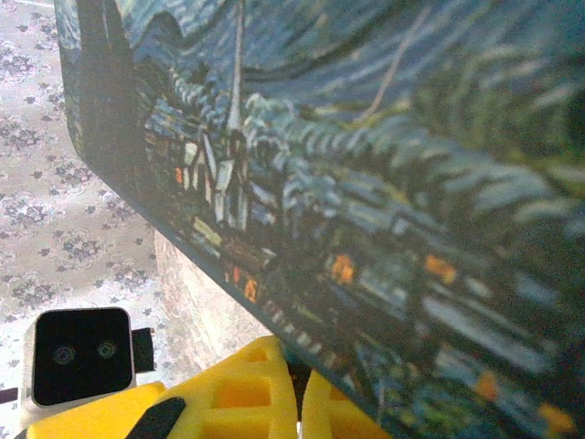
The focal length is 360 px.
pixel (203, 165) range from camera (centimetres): 7.2
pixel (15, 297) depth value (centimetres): 48.7
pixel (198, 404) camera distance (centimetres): 6.1
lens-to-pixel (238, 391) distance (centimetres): 7.2
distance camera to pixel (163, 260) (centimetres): 48.5
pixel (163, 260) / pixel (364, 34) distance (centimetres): 48.5
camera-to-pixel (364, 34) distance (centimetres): 4.6
